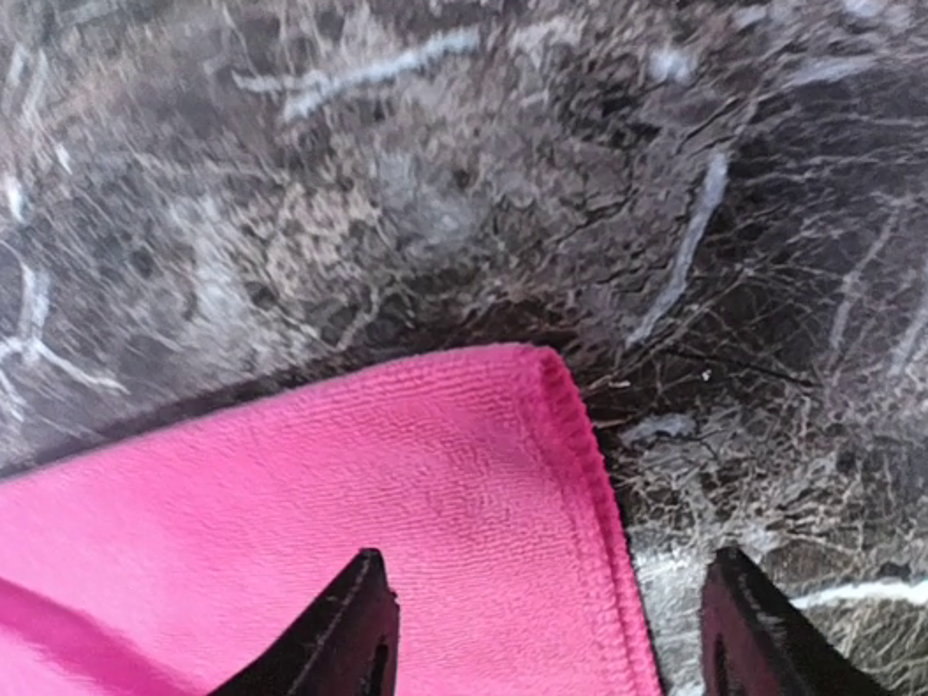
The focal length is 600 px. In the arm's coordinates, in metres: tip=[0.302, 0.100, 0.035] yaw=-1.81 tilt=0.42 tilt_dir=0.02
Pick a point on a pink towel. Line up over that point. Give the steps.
Pink towel: at (162, 554)
Where the gripper would land: (563, 520)
Offset right in the picture: about -0.112 m
Offset up in the picture: about -0.026 m
Picture right, in the arm's axes = (cos(yaw), sin(yaw)) = (cos(-1.81), sin(-1.81)) = (-0.237, -0.972)
Picture up, in the arm's axes = (-sin(yaw), cos(yaw)) = (0.972, -0.237)
Move = offset right * picture right + offset up * picture up = -0.112 * (-0.237, -0.972) + (-0.026) * (0.972, -0.237) = (0.001, 0.115) m
New position = tip + move = (0.302, 0.100) + (0.001, 0.115) = (0.303, 0.215) m
Distance to move = sqrt(0.001^2 + 0.115^2) = 0.115 m
Lined up before moving (within 0.02 m)? 0.115 >= 0.02, so no
